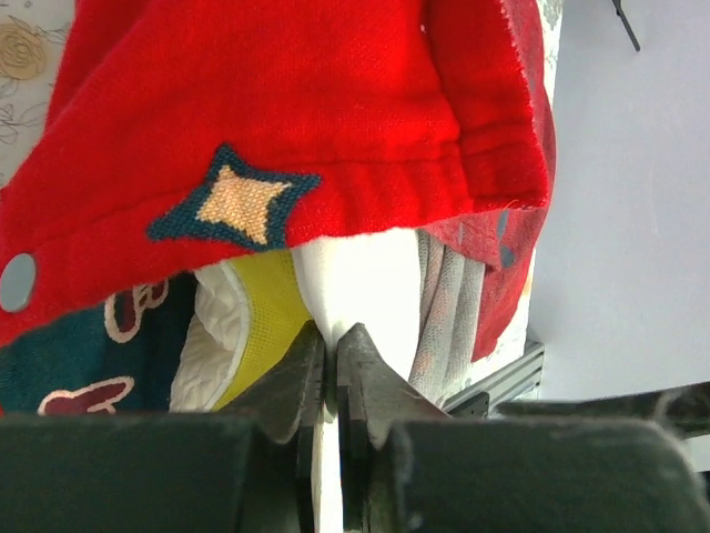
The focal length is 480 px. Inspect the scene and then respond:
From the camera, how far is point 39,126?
25.1 centimetres

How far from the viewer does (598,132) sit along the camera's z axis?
743 millimetres

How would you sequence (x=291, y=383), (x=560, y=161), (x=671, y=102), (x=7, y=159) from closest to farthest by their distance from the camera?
(x=291, y=383) < (x=7, y=159) < (x=671, y=102) < (x=560, y=161)

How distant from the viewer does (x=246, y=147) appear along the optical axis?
0.115m

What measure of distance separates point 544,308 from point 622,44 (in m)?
0.428

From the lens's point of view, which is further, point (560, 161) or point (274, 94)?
point (560, 161)

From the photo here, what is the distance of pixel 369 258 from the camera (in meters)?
0.137

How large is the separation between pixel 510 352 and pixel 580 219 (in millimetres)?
247

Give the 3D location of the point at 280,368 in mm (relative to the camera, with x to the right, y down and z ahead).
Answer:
(-16, 21, 100)

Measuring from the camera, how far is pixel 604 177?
29.51 inches

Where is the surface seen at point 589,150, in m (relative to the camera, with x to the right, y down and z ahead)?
(0.369, -0.182, 0.755)

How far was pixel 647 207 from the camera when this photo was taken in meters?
0.717

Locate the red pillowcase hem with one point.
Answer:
(316,100)

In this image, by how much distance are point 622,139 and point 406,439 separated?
82.3cm

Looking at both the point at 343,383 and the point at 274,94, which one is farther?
the point at 274,94

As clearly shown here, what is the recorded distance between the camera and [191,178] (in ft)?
0.380

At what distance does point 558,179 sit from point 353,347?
777 mm

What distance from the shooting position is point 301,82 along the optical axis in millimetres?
117
